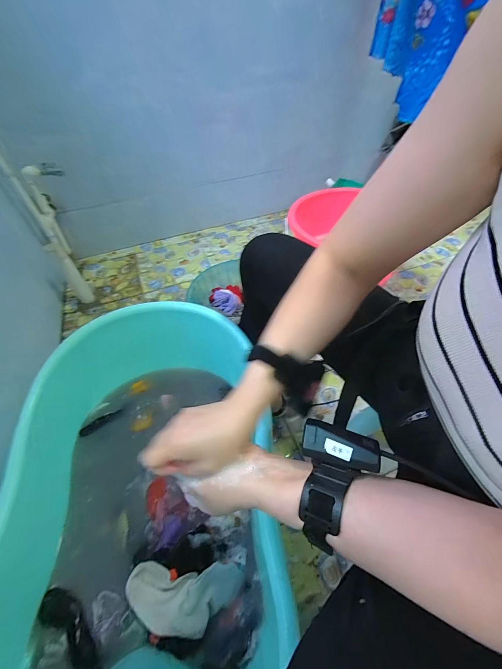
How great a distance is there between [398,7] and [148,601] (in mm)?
1567

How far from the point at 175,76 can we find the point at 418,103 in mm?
763

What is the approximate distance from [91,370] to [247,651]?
591 millimetres

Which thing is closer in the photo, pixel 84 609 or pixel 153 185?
pixel 84 609

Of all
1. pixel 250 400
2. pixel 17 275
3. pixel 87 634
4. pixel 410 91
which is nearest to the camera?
pixel 250 400

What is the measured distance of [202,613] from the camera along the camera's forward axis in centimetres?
43.9

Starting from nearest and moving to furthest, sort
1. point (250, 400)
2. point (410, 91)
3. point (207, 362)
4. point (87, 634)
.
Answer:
point (250, 400), point (87, 634), point (207, 362), point (410, 91)

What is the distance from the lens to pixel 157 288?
1.080 m

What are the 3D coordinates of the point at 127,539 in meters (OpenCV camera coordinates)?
(-0.234, 0.390, 0.528)

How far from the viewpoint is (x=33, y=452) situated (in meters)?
0.584

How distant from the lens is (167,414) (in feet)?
2.219

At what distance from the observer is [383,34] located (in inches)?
35.02

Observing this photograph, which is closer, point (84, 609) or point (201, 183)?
point (84, 609)

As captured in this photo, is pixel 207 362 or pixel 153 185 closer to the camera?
pixel 207 362

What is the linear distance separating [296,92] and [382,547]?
1497 millimetres

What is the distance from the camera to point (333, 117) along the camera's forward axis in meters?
1.159

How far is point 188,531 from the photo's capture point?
0.514m

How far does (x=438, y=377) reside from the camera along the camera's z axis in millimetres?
205

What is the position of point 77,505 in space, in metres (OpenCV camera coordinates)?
(-0.346, 0.340, 0.553)

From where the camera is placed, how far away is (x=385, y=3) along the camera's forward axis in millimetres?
860

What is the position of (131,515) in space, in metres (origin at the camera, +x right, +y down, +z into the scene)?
(-0.238, 0.359, 0.551)

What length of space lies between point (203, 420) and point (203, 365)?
1.465ft

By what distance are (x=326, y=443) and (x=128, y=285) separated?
1.032m
